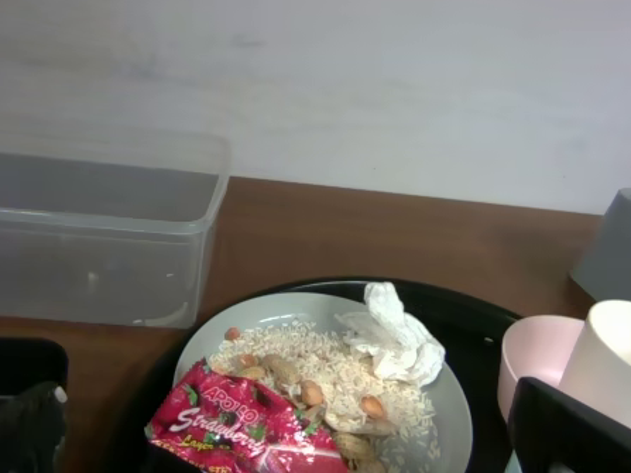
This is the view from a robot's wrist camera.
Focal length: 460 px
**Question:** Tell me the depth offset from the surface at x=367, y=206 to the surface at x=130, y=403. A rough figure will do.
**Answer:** -33 cm

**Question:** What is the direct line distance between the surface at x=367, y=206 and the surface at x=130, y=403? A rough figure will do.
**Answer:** 40 cm

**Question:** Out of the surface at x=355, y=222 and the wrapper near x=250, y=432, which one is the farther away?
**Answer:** the surface at x=355, y=222

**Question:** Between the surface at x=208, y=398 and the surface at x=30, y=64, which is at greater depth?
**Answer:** the surface at x=30, y=64

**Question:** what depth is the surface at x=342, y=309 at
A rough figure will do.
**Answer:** 37 cm

